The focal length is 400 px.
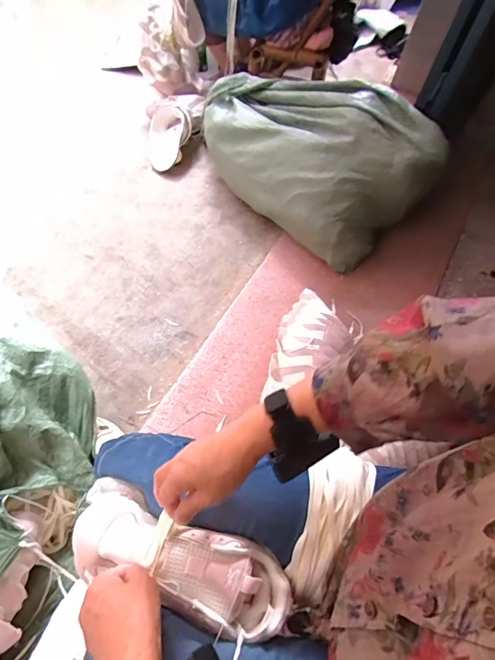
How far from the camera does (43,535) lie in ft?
2.403

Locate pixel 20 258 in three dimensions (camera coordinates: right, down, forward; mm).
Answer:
(-697, -219, 1219)

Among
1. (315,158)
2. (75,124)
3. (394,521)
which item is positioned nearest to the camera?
(394,521)

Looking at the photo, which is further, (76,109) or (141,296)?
(76,109)

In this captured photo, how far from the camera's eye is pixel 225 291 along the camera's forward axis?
1.198 m

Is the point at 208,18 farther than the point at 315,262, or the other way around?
the point at 208,18

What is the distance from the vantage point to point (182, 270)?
1214 mm

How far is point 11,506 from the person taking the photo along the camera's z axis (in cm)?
69.9

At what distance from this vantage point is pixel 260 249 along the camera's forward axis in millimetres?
1293

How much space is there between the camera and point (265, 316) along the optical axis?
44.21 inches

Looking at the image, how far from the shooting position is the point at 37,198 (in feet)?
4.522

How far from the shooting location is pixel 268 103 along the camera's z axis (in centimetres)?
123.6

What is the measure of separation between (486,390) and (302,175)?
0.945 meters

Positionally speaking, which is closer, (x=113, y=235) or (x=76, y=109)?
(x=113, y=235)

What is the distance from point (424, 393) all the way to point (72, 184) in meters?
1.475

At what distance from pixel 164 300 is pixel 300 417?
858 mm

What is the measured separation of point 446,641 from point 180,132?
5.237 feet

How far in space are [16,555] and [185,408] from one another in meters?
0.425

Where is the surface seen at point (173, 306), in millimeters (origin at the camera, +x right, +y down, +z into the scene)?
(-208, -67, 1126)

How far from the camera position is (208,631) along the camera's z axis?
0.393 meters

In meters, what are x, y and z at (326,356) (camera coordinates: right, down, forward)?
(0.176, 0.060, 0.887)

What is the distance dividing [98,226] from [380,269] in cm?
91.0

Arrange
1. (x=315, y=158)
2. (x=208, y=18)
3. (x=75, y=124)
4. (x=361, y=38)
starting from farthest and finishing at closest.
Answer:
(x=361, y=38)
(x=75, y=124)
(x=208, y=18)
(x=315, y=158)
